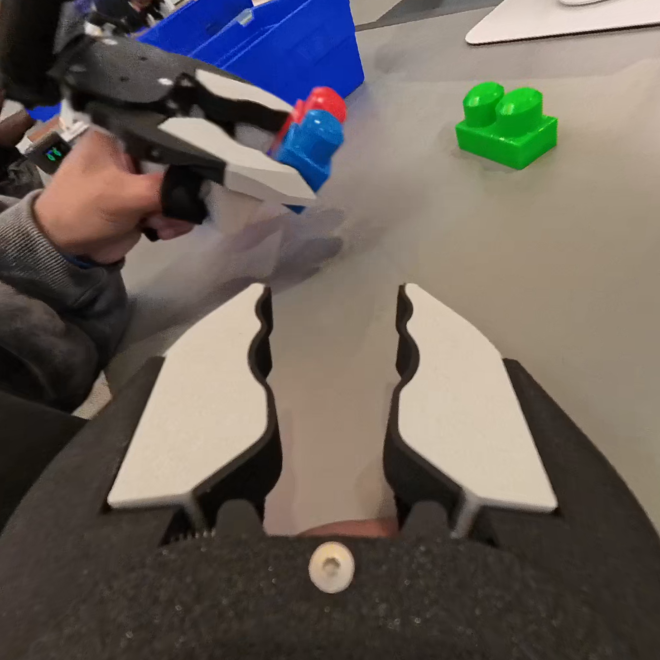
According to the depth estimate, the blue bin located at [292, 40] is 36.3 centimeters from the camera.
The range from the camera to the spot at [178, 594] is 4.8 centimeters.
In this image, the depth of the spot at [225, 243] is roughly 35.0 centimeters.
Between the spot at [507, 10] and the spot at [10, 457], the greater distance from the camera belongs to the spot at [507, 10].
